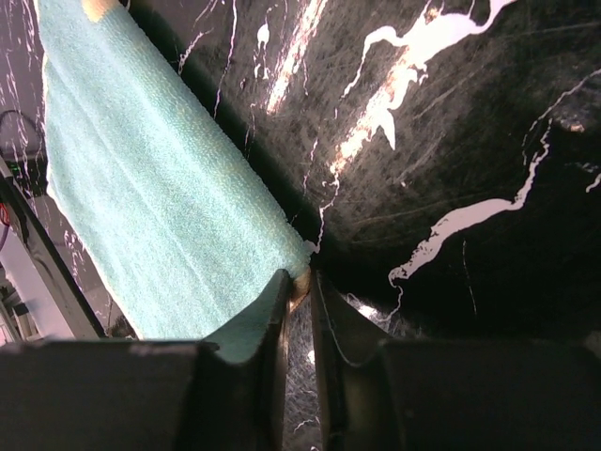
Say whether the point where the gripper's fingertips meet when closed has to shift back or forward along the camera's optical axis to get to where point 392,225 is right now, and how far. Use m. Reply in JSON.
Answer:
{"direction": "back", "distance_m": 0.028}

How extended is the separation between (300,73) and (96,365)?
4.51 inches

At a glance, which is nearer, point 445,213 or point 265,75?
point 445,213

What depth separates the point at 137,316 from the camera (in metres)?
0.297

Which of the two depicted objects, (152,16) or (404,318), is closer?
(404,318)

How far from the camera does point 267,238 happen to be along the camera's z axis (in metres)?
0.150

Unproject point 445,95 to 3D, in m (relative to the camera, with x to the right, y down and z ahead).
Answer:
(0.037, -0.035, 0.096)

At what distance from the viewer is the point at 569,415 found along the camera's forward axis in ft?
0.098

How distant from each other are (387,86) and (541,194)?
50 mm

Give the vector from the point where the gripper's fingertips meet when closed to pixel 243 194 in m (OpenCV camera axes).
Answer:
(-0.023, -0.034, 0.004)

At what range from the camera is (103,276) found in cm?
31.9

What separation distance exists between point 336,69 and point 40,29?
0.243 metres

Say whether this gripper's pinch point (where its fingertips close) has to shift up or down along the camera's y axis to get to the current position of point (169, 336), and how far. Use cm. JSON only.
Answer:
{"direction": "down", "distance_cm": 5.8}

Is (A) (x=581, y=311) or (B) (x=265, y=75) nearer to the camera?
(A) (x=581, y=311)

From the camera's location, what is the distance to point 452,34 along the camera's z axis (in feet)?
0.297

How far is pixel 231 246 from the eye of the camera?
17.4cm

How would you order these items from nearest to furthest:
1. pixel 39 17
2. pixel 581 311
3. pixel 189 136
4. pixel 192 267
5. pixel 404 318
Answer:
pixel 581 311
pixel 404 318
pixel 189 136
pixel 192 267
pixel 39 17

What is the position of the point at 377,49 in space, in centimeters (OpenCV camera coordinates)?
(2.1, -5.2, 10.5)

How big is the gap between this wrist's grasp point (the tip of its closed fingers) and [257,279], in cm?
2.7

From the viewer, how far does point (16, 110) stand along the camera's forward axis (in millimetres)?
383

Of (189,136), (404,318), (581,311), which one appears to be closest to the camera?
(581,311)

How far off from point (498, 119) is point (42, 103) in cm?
36.9

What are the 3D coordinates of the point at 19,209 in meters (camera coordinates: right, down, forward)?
(-0.416, -0.028, 0.531)

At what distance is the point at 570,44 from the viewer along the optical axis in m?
0.077

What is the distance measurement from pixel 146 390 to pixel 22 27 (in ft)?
1.232

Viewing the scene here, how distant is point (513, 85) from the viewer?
0.086 metres

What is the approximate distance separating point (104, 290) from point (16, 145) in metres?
0.219
